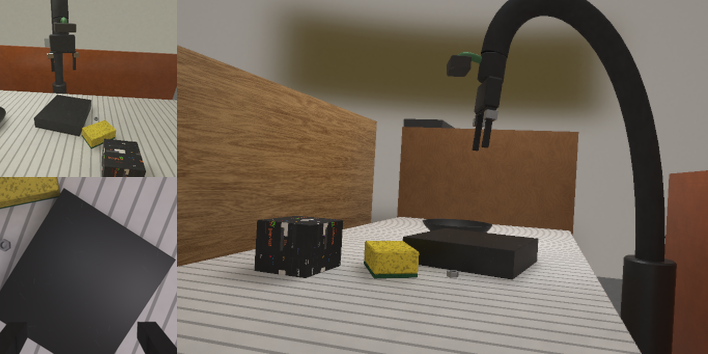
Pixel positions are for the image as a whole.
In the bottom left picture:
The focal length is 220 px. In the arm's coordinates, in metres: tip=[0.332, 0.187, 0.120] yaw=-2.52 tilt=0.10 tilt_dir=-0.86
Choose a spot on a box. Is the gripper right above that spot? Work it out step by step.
Box: at (81, 283)
Spot straight below the gripper: (83, 287)
Gap right in the picture: about -0.002 m
Gap up in the picture: about 0.005 m
Picture right, in the arm's axes = (cos(yaw), sin(yaw)) = (cos(-2.52), sin(-2.52)) = (-0.813, -0.582)
Picture up, in the arm's axes = (-sin(yaw), cos(yaw)) = (0.582, -0.813)
Move = gap right * picture right + gap up * picture up = -0.002 * (-0.813, -0.582) + 0.005 * (0.582, -0.813) = (0.005, -0.003) m
Goal = tip + move = (0.332, 0.187) + (0.005, -0.003) = (0.337, 0.184) m
Length of the move = sqrt(0.005^2 + (-0.003)^2) = 0.006 m
Lined up (within 0.02 m)? 0.006 < 0.02, so yes
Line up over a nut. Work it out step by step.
Nut: at (0, 245)
Spot straight below the gripper: (83, 287)
Gap right in the picture: about -0.124 m
Gap up in the picture: about 0.058 m
Picture right, in the arm's axes = (cos(yaw), sin(yaw)) = (cos(-2.52), sin(-2.52)) = (-0.813, -0.582)
Picture up, in the arm's axes = (-sin(yaw), cos(yaw)) = (0.582, -0.813)
Move = gap right * picture right + gap up * picture up = -0.124 * (-0.813, -0.582) + 0.058 * (0.582, -0.813) = (0.135, 0.025) m
Goal = tip + move = (0.332, 0.187) + (0.135, 0.025) = (0.467, 0.212) m
Length of the move = sqrt(0.135^2 + 0.025^2) = 0.137 m
Lined up already (within 0.02 m)? 0.137 >= 0.02, so no
